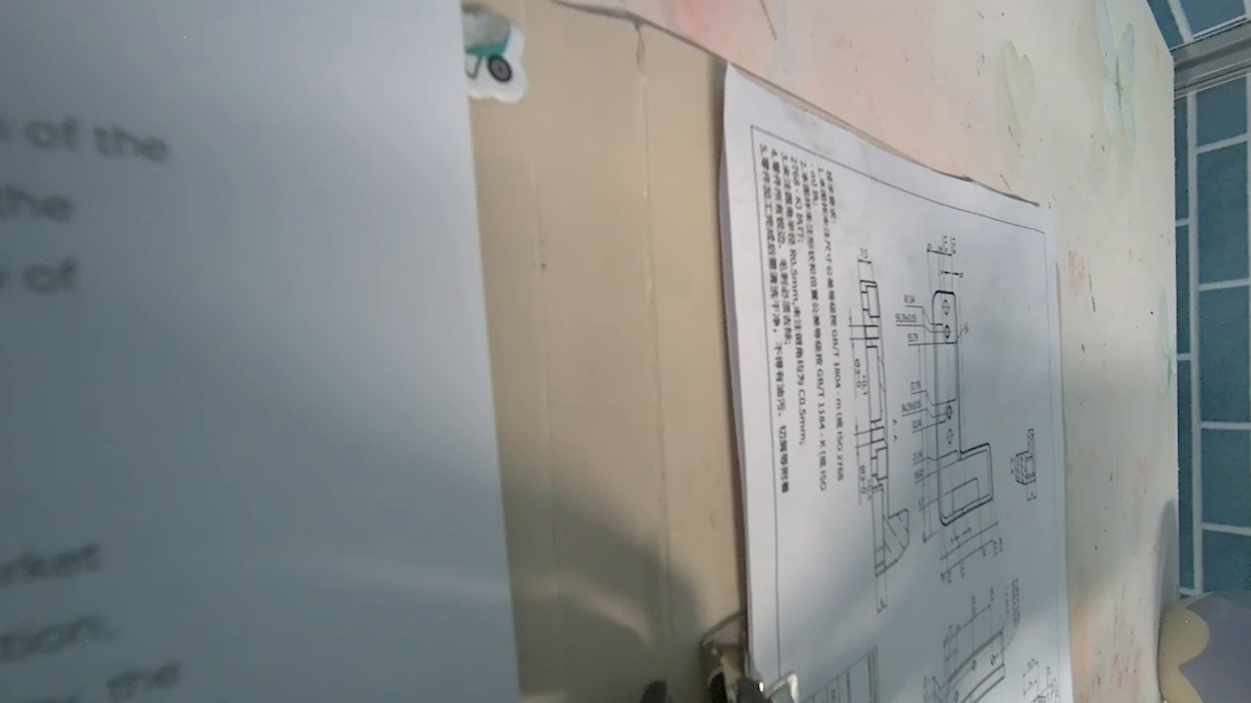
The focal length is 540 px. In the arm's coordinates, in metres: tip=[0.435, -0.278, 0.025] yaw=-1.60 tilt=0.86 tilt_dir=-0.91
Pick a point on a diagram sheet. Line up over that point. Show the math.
Diagram sheet: at (891, 269)
Spot straight below the gripper: (673, 688)
Error right in the image: about 0.081 m
Error up in the image: about 0.084 m
Image right, in the arm's axes = (cos(yaw), sin(yaw)) = (cos(-1.60), sin(-1.60)) = (-0.029, -1.000)
Image up, in the arm's axes = (-sin(yaw), cos(yaw)) = (1.000, -0.029)
Move = error right * image right + error up * image up = 0.081 * (-0.029, -1.000) + 0.084 * (1.000, -0.029) = (0.082, -0.083) m
New position = tip + move = (0.435, -0.278) + (0.082, -0.083) = (0.517, -0.361) m
Distance to move = sqrt(0.082^2 + (-0.083)^2) = 0.117 m
Already lined up (within 0.02 m)? 0.117 >= 0.02, so no
